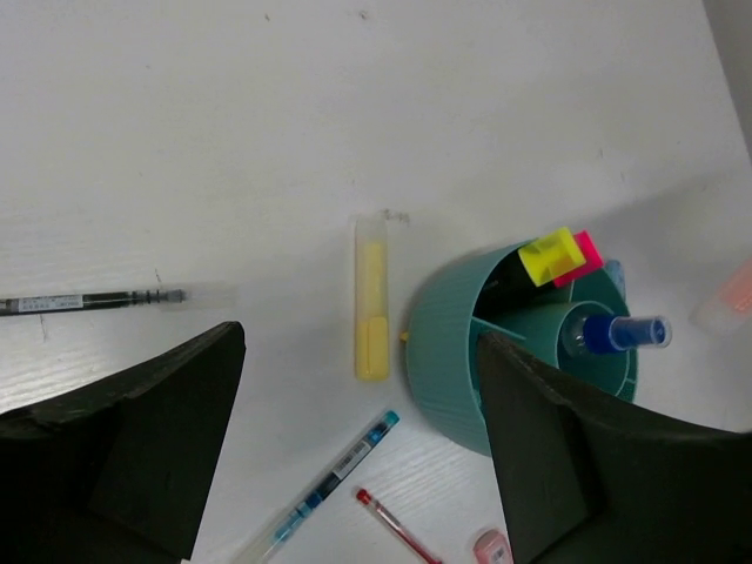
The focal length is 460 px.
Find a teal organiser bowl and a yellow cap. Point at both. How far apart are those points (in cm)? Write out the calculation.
Teal organiser bowl: pixel (444, 329), depth ~ 28.8 cm
Yellow cap: pixel (552, 255), depth ~ 28.1 cm
Difference in the image plane ~ 8.0 cm
Depth difference = 28.8 - 28.1 = 0.7 cm
Total distance = sqrt(difference in the image plane**2 + depth difference**2) = sqrt(8.0**2 + 0.7**2) = 8.0 cm
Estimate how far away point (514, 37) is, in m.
0.444
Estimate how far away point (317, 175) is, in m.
0.338
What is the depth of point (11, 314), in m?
0.246
